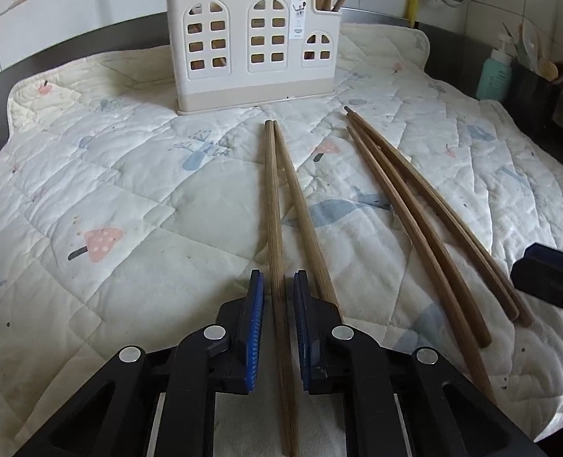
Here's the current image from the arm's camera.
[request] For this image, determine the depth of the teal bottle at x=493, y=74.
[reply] about 357 millimetres
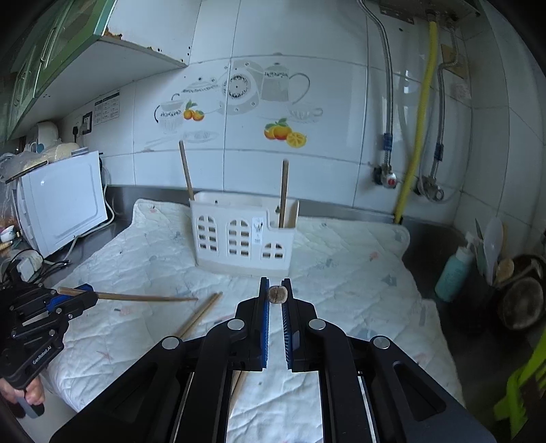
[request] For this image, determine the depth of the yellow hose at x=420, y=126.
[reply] about 332 millimetres
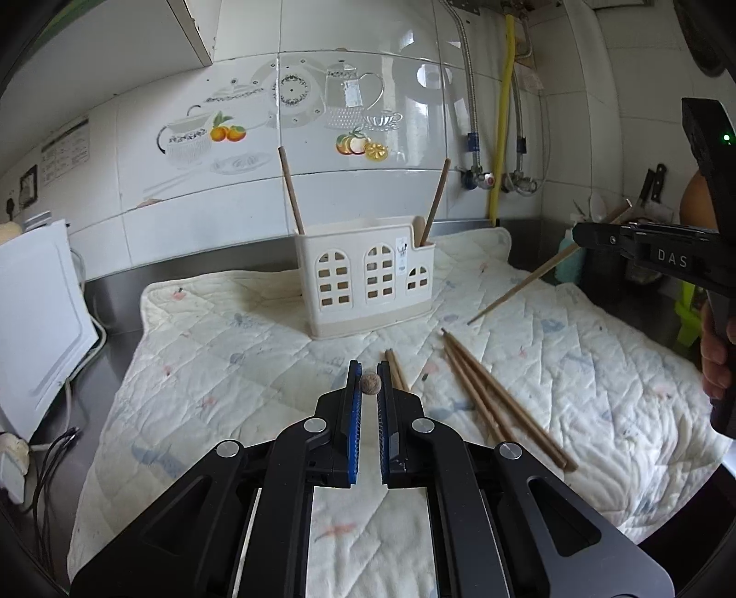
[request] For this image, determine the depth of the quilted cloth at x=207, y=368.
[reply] about 315 millimetres
